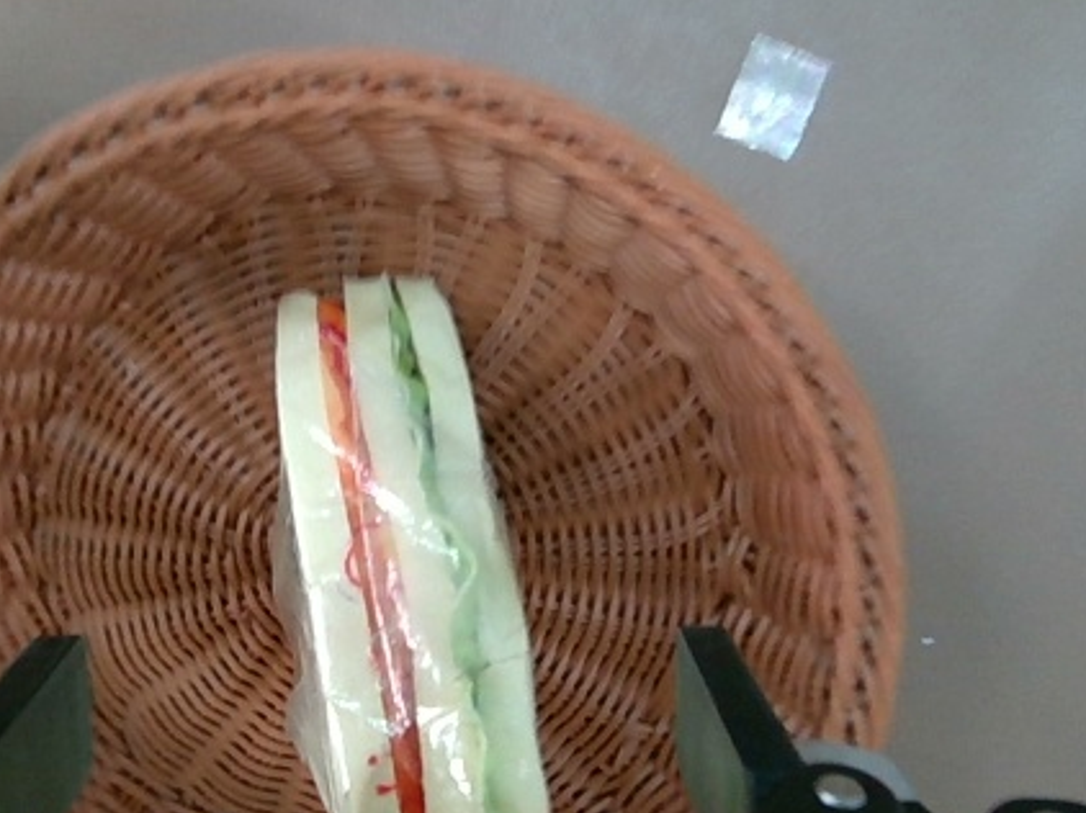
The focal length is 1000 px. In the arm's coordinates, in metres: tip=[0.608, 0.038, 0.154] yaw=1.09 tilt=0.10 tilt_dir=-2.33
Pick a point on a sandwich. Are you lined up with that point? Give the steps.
Sandwich: at (392, 572)
Going straight down, the gripper lands at: (435, 433)
Gap right in the picture ≈ -0.008 m
Gap up in the picture ≈ -0.026 m
Picture right, in the arm's axes = (cos(yaw), sin(yaw)) = (cos(1.09), sin(1.09)) = (0.462, 0.887)
Picture up, in the arm's axes = (-sin(yaw), cos(yaw)) = (-0.887, 0.462)
Move = gap right · picture right + gap up · picture up = -0.008 · (0.462, 0.887) + (-0.026) · (-0.887, 0.462) = (0.019, -0.019) m
New position = tip + move = (0.608, 0.038) + (0.019, -0.019) = (0.627, 0.019) m
Length of the move = √(0.019² + (-0.019)²) = 0.027 m
Lined up (within 0.02 m)? 0.027 ≥ 0.02, so no
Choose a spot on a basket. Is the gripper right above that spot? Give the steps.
Basket: at (86, 420)
Going straight down, the gripper lands at: (435, 433)
Gap right in the picture ≈ -0.117 m
Gap up in the picture ≈ -0.013 m
Picture right, in the arm's axes = (cos(yaw), sin(yaw)) = (cos(1.09), sin(1.09)) = (0.462, 0.887)
Picture up, in the arm's axes = (-sin(yaw), cos(yaw)) = (-0.887, 0.462)
Move = gap right · picture right + gap up · picture up = -0.117 · (0.462, 0.887) + (-0.013) · (-0.887, 0.462) = (-0.043, -0.110) m
New position = tip + move = (0.608, 0.038) + (-0.043, -0.110) = (0.565, -0.072) m
Length of the move = √((-0.043)² + (-0.110)²) = 0.118 m
Lined up (within 0.02 m)? 0.118 ≥ 0.02, so no
